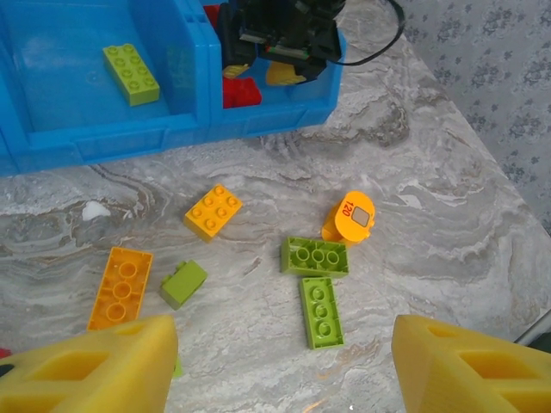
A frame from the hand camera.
If the lime green brick @ (126, 68) were slid sideways to the nearer side edge of the photo, which edge would it reach, left or right?
left
Measuring distance in pixels from the image's bottom edge, which of the orange rectangular plastic brick @ (117, 305) or the lime green brick @ (126, 68) is farther?
the lime green brick
When the gripper slides sideways to push the orange rectangular plastic brick @ (117, 305), which side of the gripper trails, left or right, from the camera's view?
right
